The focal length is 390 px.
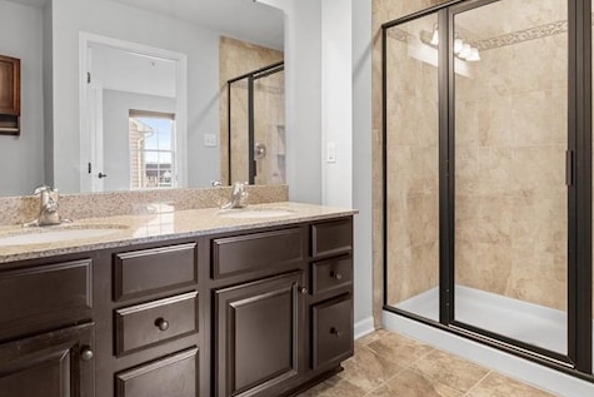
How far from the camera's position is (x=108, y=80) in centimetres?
174

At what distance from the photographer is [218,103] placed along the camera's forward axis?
209 cm

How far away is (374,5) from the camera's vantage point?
2.41 meters

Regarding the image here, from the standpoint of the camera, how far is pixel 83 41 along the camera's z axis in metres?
1.67

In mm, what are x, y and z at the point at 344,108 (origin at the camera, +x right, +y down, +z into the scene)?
(296, -556, 2331)

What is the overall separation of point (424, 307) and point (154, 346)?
183cm

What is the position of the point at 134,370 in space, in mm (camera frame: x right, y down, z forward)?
(-520, 548, 1313)

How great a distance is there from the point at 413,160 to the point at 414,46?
0.77 meters

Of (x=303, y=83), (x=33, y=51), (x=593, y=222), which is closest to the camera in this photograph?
(x=33, y=51)

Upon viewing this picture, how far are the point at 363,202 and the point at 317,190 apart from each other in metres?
0.30

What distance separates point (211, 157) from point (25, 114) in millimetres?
818

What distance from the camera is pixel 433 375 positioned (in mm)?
2000

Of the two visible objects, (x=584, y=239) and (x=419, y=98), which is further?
(x=419, y=98)

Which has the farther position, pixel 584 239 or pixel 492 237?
pixel 492 237

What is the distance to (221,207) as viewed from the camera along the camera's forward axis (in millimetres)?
2119

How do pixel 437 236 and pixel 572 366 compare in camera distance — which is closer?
pixel 572 366

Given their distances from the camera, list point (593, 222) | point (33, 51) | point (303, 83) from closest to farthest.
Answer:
1. point (33, 51)
2. point (593, 222)
3. point (303, 83)

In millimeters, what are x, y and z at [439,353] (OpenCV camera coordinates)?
(818, 881, 2216)

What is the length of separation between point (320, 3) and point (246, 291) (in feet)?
6.17

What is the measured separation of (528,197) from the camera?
2.54 m

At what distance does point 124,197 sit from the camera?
1806 millimetres

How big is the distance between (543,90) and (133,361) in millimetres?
2669

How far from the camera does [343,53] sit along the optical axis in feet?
7.62
